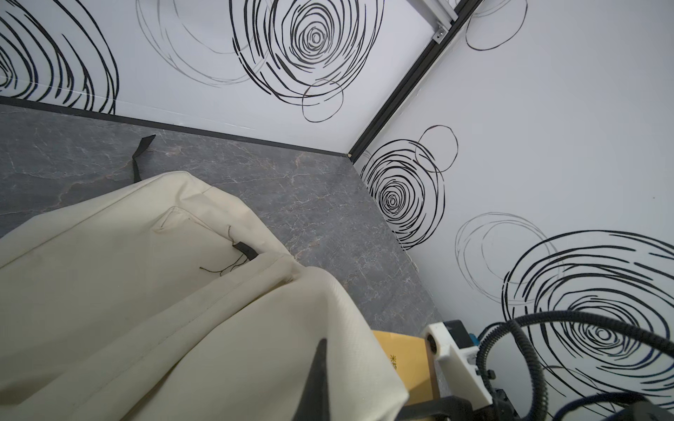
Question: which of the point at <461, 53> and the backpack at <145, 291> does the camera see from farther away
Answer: The point at <461, 53>.

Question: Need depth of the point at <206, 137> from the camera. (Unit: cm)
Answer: 49.3 centimetres.

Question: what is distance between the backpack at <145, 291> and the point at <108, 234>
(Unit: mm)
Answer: 78 millimetres.

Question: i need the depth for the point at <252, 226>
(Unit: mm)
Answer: 373 millimetres.

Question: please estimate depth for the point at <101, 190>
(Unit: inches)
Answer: 12.9 inches.

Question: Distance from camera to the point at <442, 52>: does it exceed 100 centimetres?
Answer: No.

